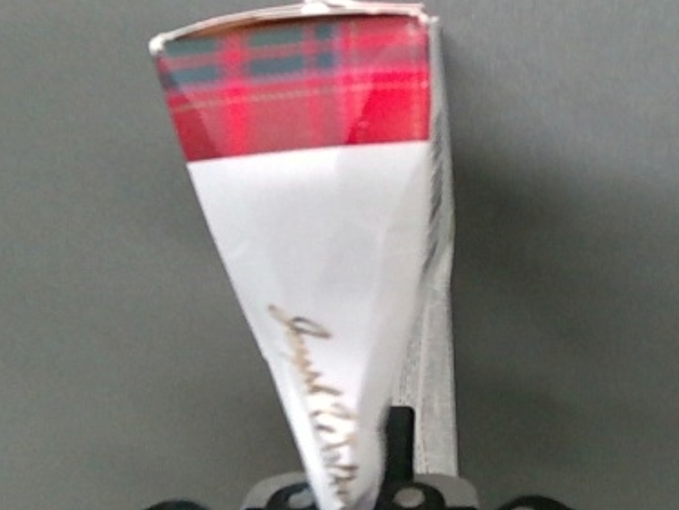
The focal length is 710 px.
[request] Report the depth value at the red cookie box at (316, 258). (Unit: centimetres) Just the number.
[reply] 10.9
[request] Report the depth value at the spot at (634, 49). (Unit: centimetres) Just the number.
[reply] 18.5
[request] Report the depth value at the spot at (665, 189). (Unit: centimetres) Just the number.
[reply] 19.3
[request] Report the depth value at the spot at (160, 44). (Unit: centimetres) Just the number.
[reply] 10.8
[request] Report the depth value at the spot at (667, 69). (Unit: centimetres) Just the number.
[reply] 18.4
